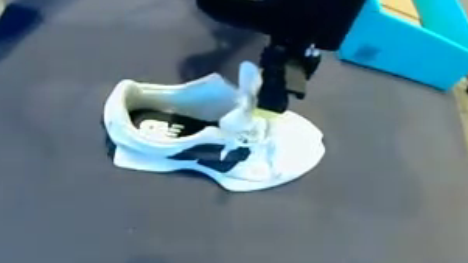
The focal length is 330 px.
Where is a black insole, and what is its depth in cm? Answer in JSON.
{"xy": [176, 126], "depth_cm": 41.5}
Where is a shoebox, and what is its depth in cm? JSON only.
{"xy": [433, 49], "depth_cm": 48.8}
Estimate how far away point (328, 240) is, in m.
0.45
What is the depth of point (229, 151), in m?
0.39
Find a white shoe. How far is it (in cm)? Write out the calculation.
Location: (204, 108)
Endpoints: (116, 147), (303, 118)
Size in pixels = sqrt((303 - 116)^2 + (147 - 118)^2) = 189 px
Real size ≈ 24.6 cm
Distance from the camera = focal length * real size / size in pixels = 330 * 24.6 / 189 = 43.0 cm
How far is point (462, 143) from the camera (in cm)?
57.2
